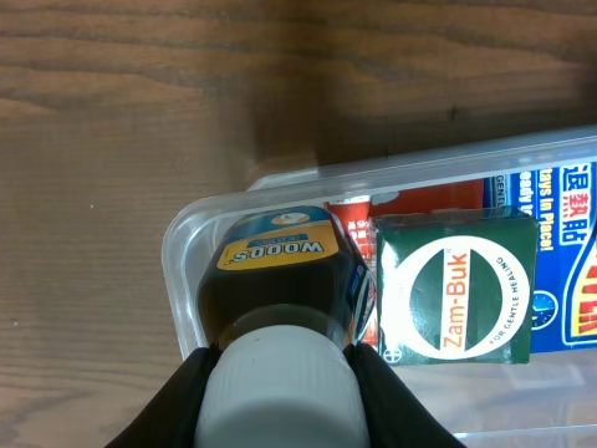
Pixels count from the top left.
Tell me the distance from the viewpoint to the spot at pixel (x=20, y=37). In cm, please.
20.2 cm
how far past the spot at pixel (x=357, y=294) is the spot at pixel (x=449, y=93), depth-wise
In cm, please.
10.4 cm
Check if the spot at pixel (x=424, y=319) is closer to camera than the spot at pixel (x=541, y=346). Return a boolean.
True
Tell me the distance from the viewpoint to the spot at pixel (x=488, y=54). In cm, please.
20.2 cm
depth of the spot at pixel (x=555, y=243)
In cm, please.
19.6 cm
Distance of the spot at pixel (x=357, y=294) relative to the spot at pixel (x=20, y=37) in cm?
22.2 cm
